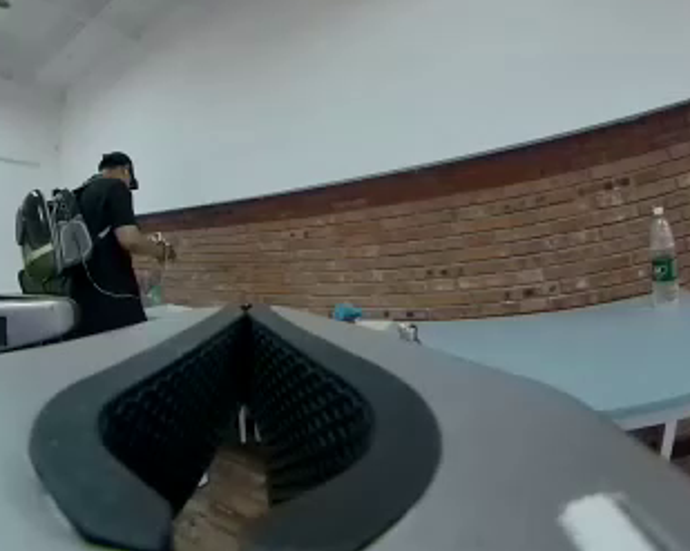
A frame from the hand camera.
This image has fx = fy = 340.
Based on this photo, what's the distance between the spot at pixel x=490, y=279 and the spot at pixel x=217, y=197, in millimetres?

1396

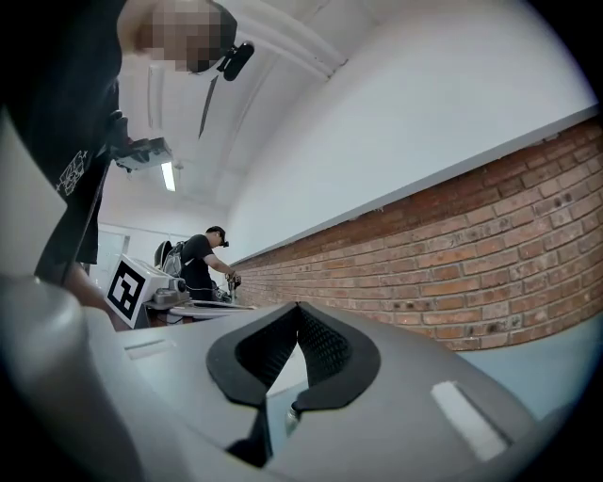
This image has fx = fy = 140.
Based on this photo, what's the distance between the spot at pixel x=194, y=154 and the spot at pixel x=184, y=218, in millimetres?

1854

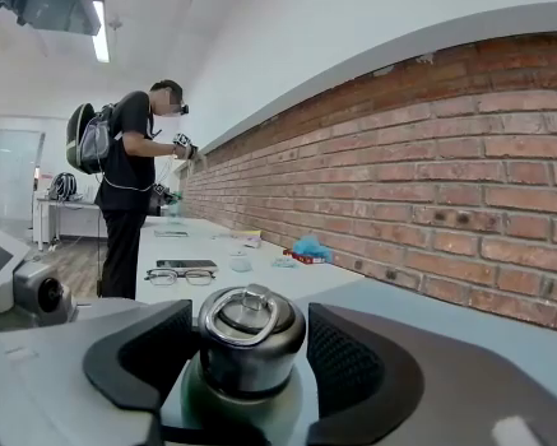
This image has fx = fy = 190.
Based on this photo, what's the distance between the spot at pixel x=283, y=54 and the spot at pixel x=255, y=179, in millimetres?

635

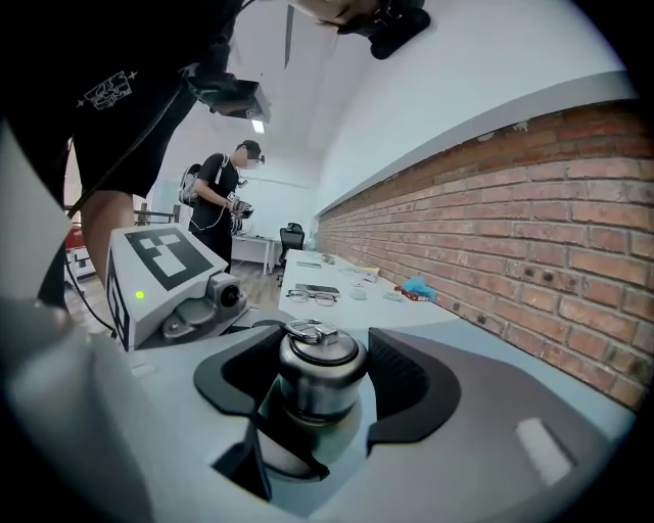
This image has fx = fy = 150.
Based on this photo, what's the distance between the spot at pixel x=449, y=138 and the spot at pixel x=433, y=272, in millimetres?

515

